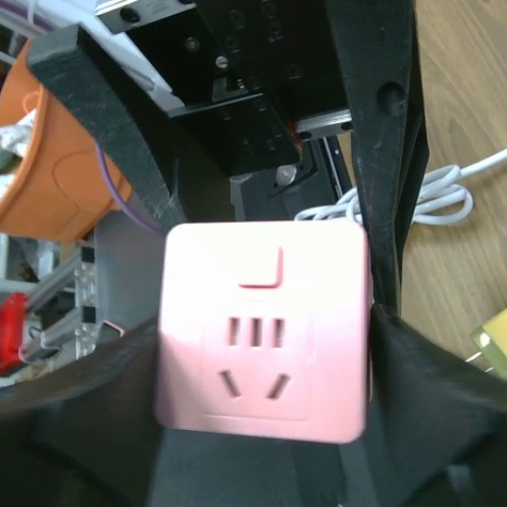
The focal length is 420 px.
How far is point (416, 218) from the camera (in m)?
0.35
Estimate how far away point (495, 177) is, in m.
0.34
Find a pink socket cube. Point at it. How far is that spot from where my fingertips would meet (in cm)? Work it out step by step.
Where the fingertips would meet: at (274, 314), depth ≈ 14.9 cm
Pink socket cube: at (267, 302), depth ≈ 11.6 cm
Ahead = object depth − fingertip depth = 11.6 − 14.9 = -3.3 cm
Right of the fingertips ≈ -0.1 cm
Down from the fingertips ≈ -0.8 cm
Distance = √(ahead² + right² + down²) = √((-3.3)² + (-0.1)² + (-0.8)²) = 3.4 cm
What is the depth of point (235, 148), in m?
0.19
